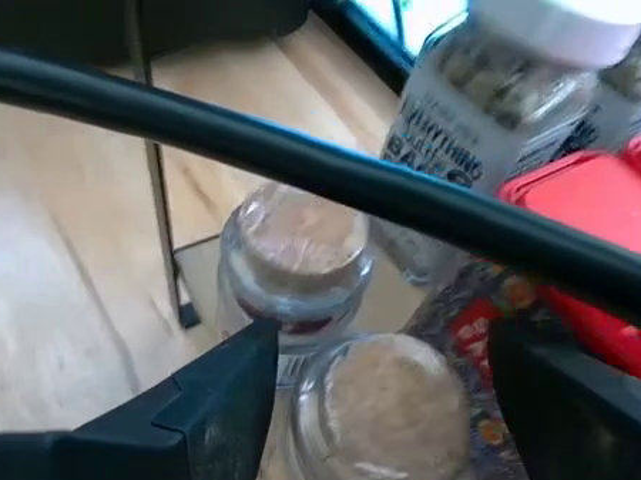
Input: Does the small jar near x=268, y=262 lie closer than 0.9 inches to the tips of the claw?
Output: No
